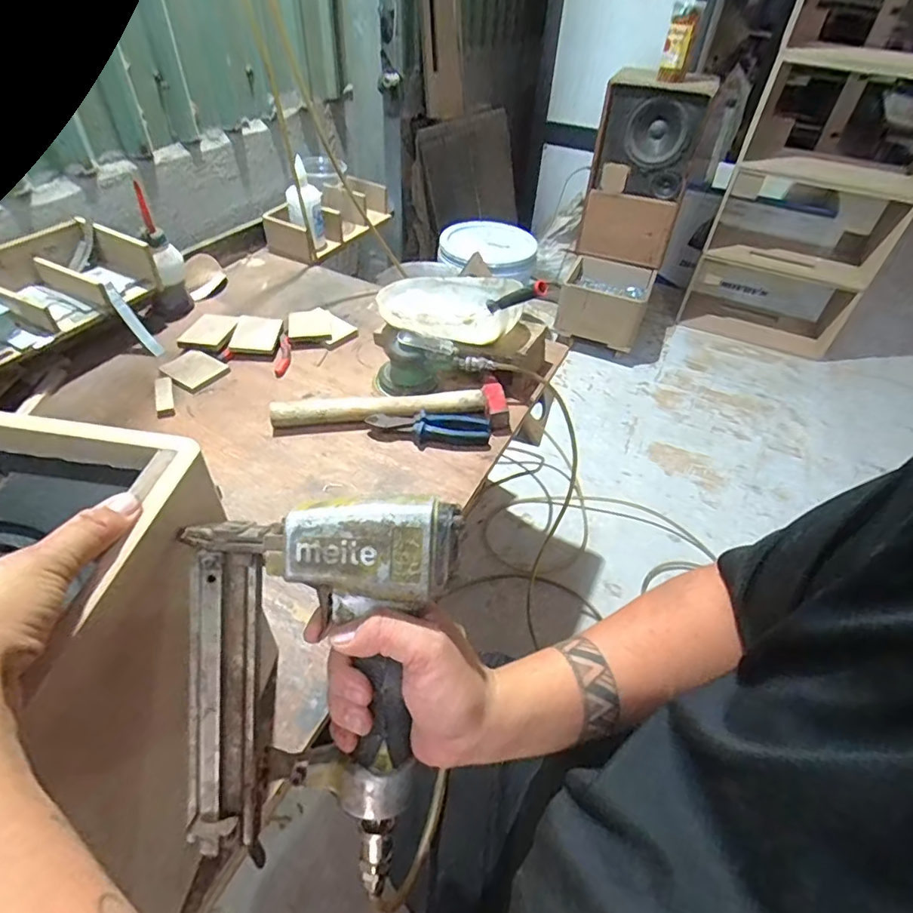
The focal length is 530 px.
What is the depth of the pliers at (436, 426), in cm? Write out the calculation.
Opposite edges: (366, 423), (491, 426)
True size across the line of sight ≈ 18.4 cm
Size in the image = √((491 - 366)² + (426 - 423)²) = 125 px
Depth = focal length × true size / size in the image = 530 × 18.4 / 125 = 78.0 cm
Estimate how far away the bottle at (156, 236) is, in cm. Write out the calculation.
Opposite edges: (136, 180), (177, 286)
True size across the line of sight ≈ 18.9 cm
Size in the image = √((177 - 136)² + (286 - 180)²) = 114 px
Depth = focal length × true size / size in the image = 530 × 18.9 / 114 = 87.9 cm
